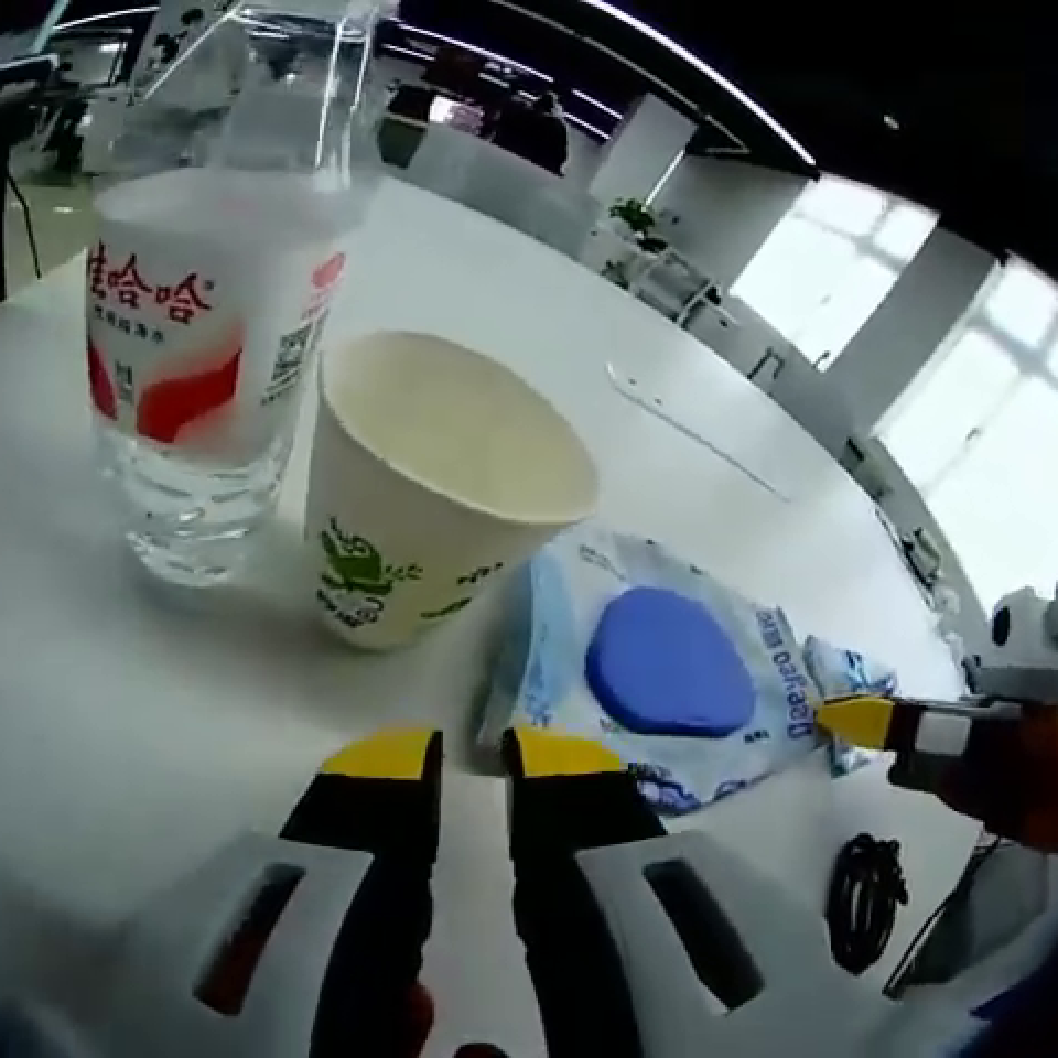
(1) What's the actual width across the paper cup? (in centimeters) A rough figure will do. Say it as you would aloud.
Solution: eight centimetres
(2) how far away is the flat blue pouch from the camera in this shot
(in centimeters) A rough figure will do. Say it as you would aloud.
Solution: nineteen centimetres
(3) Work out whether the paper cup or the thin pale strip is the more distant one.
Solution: the thin pale strip
